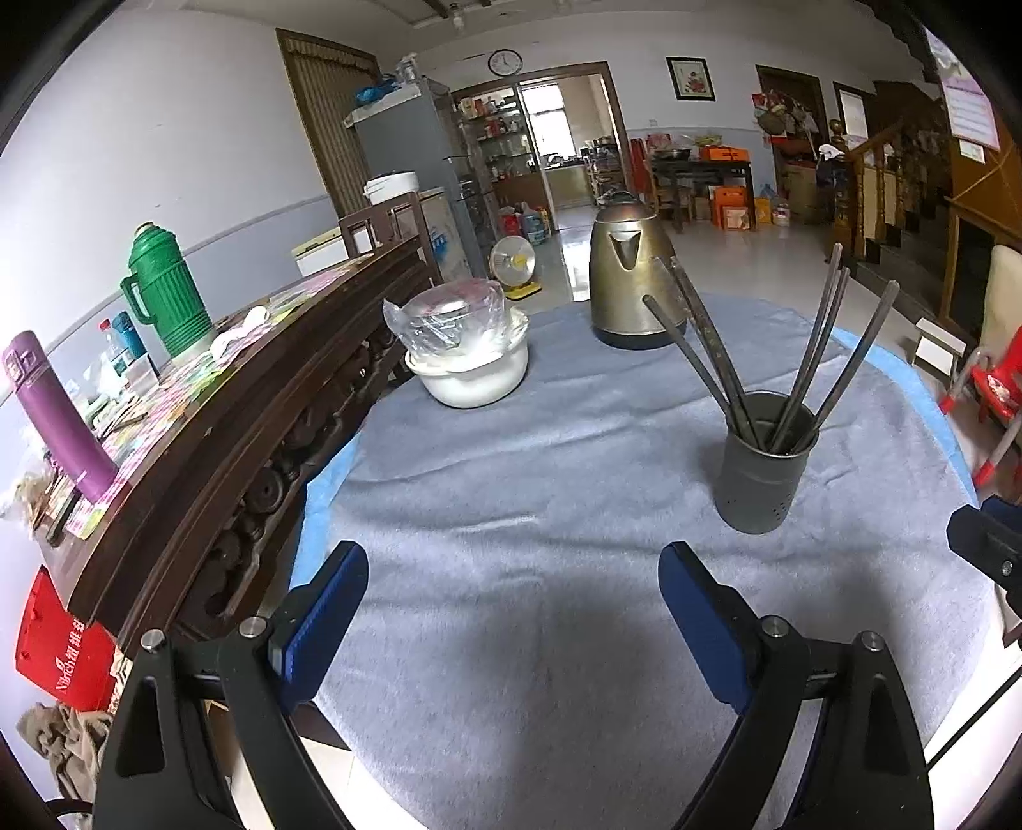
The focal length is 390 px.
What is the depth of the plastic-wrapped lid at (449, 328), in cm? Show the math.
Real size ~ 14.4 cm
Edges: (402, 342), (507, 312)
Size in pixels = sqrt((507 - 402)**2 + (342 - 312)**2) = 109 px
Depth = focal length * real size / size in pixels = 390 * 14.4 / 109 = 51.5 cm
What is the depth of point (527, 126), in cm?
337.7
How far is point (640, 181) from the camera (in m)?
3.514
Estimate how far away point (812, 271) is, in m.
2.071
